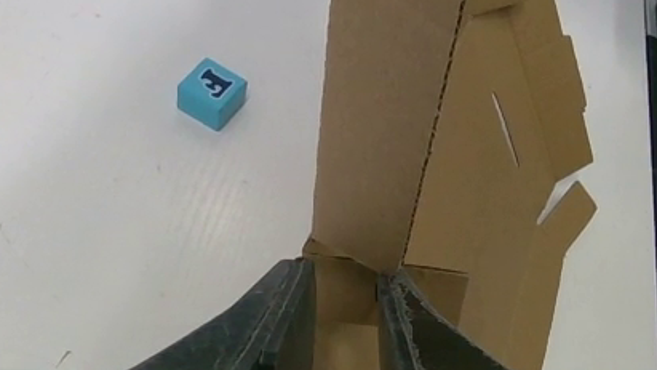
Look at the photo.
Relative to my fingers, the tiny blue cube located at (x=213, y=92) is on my left.
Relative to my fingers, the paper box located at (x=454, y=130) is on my right.
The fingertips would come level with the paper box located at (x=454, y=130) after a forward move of 12.4 centimeters.
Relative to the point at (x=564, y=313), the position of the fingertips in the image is higher.
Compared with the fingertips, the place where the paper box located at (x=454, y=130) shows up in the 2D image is higher.
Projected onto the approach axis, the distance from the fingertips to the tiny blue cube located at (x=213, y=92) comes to 18.5 centimeters.
